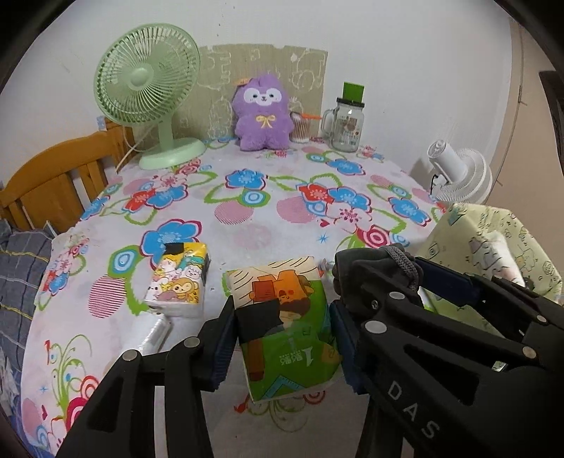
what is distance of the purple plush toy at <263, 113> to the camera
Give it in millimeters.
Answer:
428 millimeters
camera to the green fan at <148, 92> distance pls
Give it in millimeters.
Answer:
254 millimeters
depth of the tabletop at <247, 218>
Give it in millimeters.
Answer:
278 millimeters
